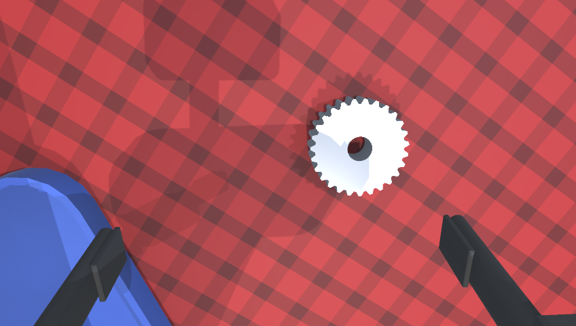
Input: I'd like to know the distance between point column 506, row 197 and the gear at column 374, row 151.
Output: Just about 0.096 m.
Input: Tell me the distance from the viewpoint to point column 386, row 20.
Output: It's about 0.227 m away.
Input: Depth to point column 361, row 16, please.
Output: About 0.226 m.
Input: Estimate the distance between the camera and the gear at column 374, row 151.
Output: Estimated at 0.226 m.
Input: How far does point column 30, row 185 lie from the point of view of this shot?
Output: Somewhere near 0.219 m.
